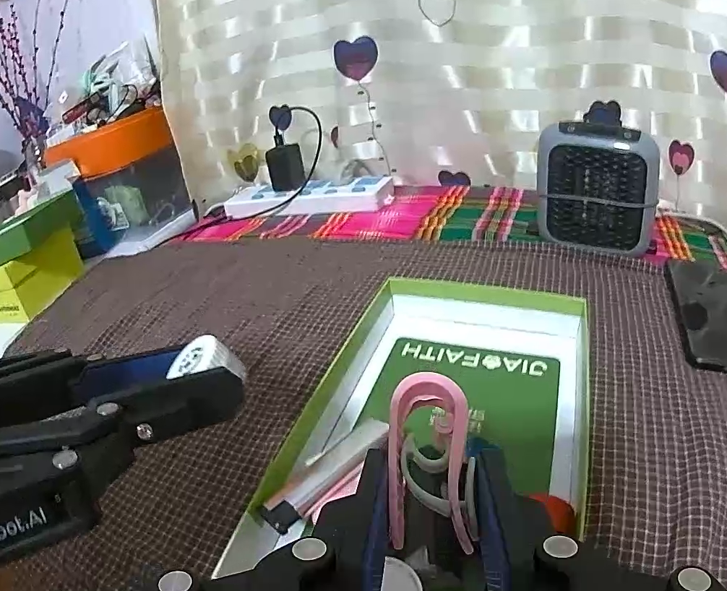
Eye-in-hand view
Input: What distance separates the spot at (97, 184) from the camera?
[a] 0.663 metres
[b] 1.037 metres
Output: [a]
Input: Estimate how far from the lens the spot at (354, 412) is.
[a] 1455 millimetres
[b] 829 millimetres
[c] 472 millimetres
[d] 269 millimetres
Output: [d]
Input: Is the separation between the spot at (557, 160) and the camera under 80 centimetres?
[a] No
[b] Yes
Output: [b]
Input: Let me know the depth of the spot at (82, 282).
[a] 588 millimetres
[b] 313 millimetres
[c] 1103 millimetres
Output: [a]
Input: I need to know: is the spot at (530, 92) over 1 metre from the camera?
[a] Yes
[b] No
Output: [b]
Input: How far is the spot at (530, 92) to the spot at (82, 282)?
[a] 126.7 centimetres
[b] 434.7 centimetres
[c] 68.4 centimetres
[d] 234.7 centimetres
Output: [c]
